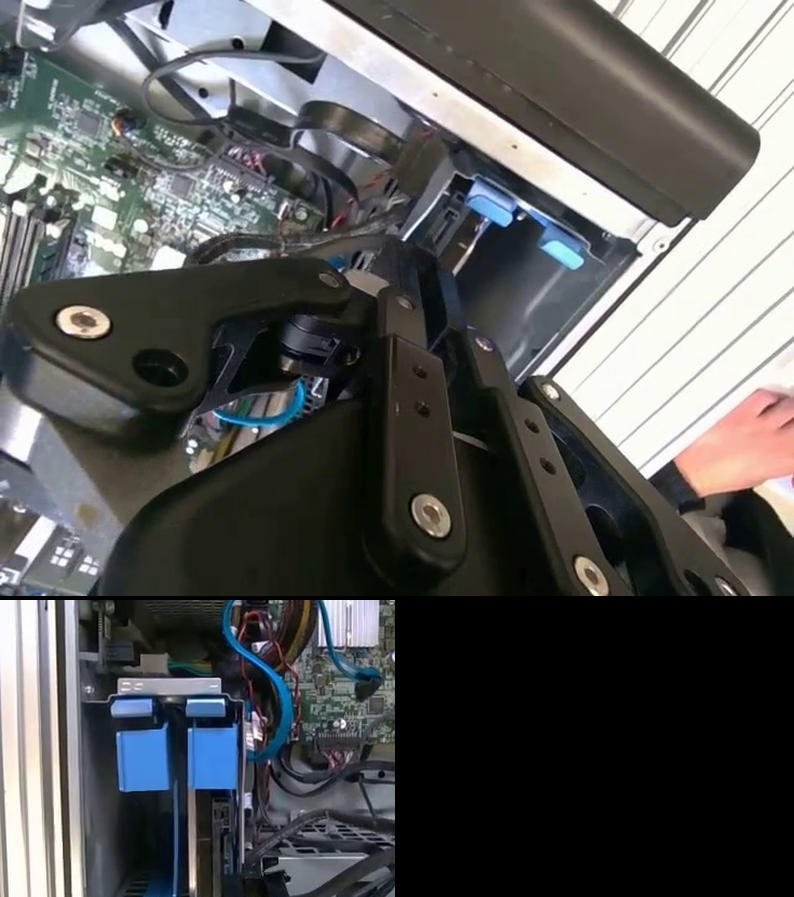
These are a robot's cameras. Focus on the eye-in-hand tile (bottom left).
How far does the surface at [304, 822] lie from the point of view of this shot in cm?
30.6 centimetres

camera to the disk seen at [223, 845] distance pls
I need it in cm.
19.0 centimetres

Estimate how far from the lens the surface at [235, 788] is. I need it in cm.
18.6 centimetres

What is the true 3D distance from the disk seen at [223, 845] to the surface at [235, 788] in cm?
2.7 centimetres

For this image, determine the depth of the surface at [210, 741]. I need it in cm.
18.3 centimetres

